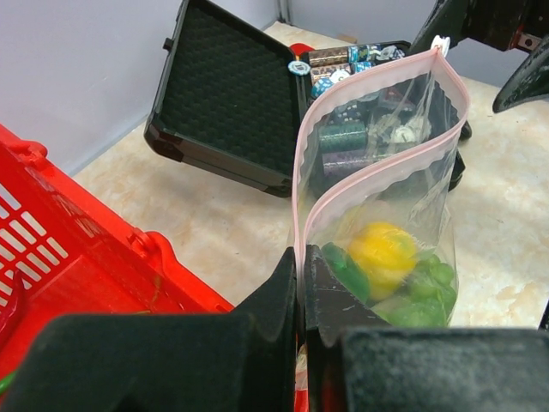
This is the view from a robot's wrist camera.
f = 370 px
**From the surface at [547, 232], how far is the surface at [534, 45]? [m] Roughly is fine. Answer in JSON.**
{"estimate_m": 0.29}

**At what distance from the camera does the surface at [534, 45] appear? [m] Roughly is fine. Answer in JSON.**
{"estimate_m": 0.28}

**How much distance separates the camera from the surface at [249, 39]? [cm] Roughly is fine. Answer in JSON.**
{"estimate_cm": 66}

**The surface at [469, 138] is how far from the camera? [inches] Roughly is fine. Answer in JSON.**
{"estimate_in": 23}

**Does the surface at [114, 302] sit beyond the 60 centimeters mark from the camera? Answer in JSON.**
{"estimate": false}

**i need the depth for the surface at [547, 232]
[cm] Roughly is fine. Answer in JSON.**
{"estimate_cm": 46}

